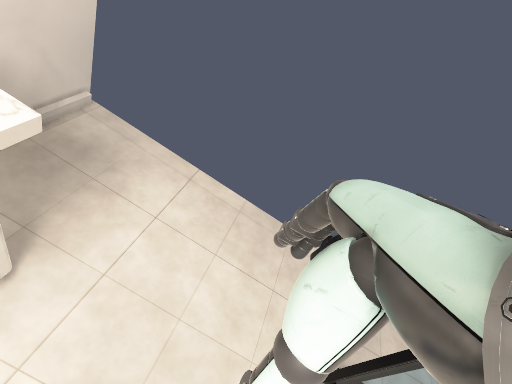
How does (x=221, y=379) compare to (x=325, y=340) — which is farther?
(x=221, y=379)

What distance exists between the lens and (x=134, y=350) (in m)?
1.237

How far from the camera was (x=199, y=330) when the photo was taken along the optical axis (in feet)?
4.659

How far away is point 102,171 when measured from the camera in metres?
1.742

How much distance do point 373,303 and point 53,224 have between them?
5.659 feet

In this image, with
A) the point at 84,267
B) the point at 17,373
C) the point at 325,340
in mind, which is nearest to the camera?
the point at 325,340

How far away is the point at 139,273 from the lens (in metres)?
1.457

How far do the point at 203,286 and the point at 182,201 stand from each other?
61.5cm

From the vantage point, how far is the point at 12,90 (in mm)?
1488

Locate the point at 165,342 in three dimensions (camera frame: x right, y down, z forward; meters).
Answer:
(-0.441, 0.733, 1.314)

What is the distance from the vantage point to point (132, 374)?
1.180m

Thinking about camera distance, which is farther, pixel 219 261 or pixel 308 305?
pixel 219 261

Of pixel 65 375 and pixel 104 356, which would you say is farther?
pixel 104 356

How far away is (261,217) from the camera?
216.2 centimetres

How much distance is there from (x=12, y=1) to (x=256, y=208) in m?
1.788

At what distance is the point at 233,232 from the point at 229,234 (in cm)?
3.9

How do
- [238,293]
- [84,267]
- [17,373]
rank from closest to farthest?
[17,373] < [84,267] < [238,293]

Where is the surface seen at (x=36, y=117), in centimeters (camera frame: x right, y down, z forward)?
(-57.3, -19.5, 70.5)

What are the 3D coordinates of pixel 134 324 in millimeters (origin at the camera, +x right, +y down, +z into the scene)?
(-586, 639, 1300)

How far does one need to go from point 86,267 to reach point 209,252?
0.673 m

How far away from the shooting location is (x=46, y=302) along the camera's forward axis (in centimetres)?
119.6

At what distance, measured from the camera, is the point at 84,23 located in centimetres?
165.2

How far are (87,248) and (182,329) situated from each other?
651 mm
